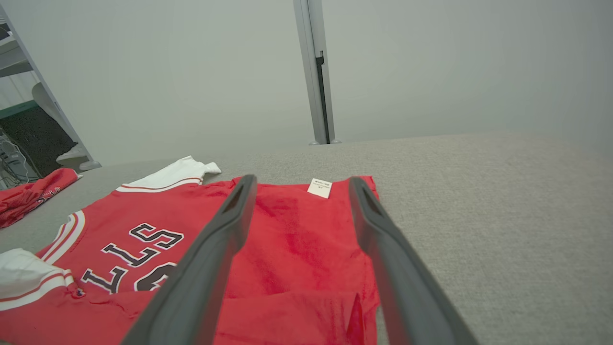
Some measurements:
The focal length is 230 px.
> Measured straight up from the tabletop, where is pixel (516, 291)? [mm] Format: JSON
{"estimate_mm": 0}
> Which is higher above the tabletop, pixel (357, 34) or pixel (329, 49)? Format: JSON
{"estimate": "pixel (357, 34)"}
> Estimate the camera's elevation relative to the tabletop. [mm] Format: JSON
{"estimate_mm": 180}
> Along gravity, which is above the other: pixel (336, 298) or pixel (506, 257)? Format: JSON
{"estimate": "pixel (336, 298)"}
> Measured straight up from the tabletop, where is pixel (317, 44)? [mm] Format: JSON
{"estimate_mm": 152}
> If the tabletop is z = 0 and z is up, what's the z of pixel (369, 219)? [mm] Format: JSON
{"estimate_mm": 120}
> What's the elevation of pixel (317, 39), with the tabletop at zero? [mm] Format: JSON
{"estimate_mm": 163}
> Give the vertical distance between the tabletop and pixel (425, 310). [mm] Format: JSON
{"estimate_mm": 118}
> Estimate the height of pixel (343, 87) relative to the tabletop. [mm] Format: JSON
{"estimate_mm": 36}
